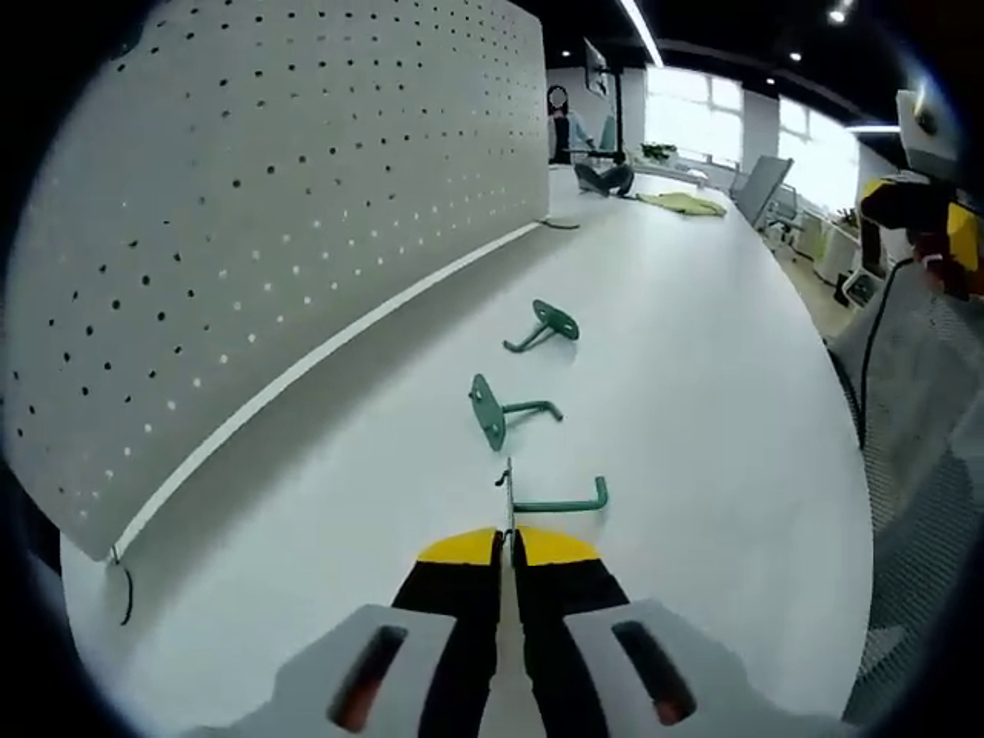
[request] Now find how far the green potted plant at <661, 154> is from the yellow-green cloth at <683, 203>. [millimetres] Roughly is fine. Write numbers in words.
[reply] Three thousand three hundred fifteen millimetres
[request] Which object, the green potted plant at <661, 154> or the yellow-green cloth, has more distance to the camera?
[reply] The green potted plant
